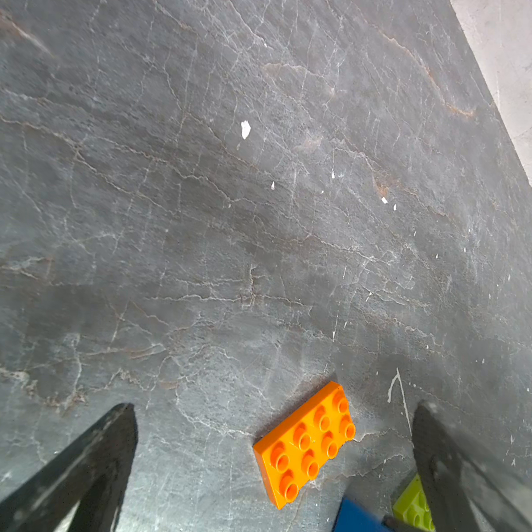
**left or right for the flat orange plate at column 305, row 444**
right

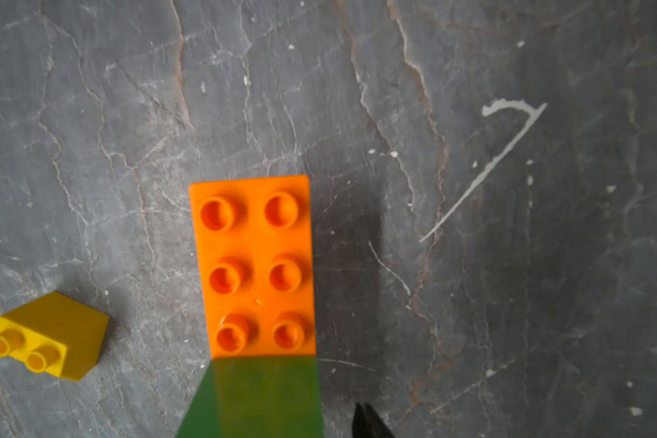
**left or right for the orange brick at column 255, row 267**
left

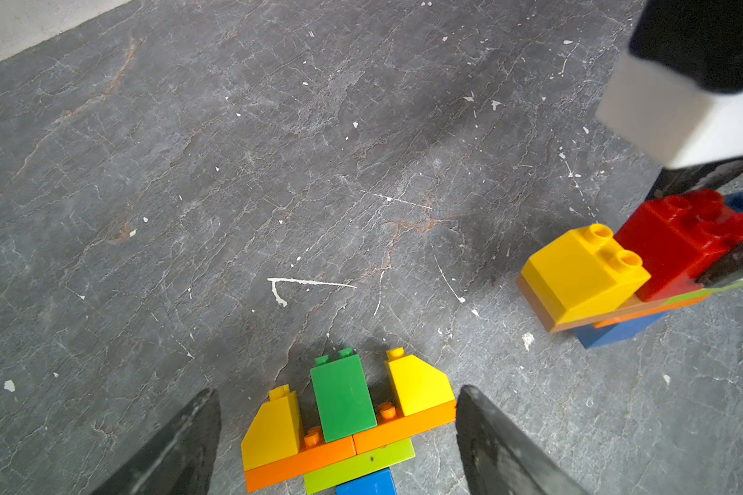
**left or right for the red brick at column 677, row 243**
right

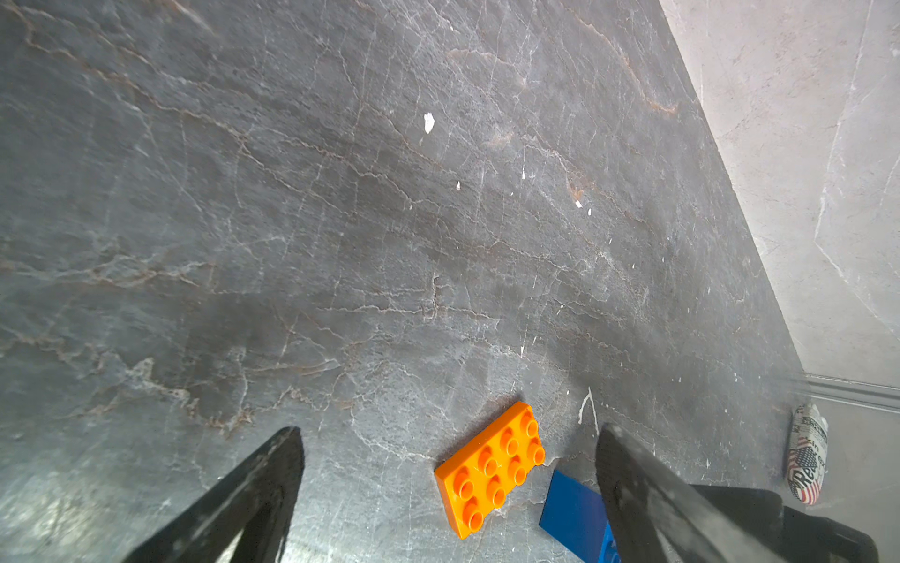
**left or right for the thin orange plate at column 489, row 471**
right

